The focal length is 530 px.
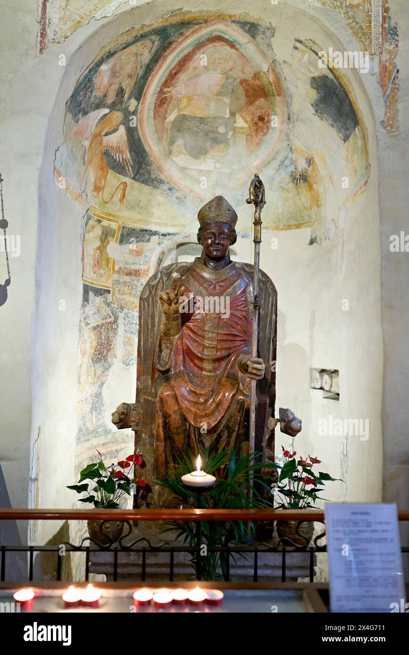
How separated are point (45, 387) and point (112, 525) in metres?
1.71

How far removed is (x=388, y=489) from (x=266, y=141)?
16.2 feet

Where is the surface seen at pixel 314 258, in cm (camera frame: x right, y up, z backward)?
(156, 98, -755)

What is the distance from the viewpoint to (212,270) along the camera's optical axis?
208 inches

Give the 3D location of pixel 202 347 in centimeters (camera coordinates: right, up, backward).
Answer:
(-2, -19, -504)

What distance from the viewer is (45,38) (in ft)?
16.8

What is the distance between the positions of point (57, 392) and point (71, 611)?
12.9ft

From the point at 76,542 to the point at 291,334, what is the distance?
4.07 metres

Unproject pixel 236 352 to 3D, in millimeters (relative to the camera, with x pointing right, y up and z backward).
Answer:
(299, -235, -5023)

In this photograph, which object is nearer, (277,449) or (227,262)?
(227,262)

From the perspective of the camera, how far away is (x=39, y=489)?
5211 millimetres

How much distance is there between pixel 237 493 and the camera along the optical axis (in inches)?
175

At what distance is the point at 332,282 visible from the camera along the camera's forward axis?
279 inches

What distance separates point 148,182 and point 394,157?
3.68m

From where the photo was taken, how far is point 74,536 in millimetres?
6727

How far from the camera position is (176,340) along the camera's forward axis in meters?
5.05

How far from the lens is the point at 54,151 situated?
545 centimetres

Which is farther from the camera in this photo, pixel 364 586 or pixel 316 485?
pixel 316 485

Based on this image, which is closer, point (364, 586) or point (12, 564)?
point (364, 586)

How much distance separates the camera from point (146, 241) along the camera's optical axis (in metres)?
7.89

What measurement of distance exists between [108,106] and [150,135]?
0.90 m
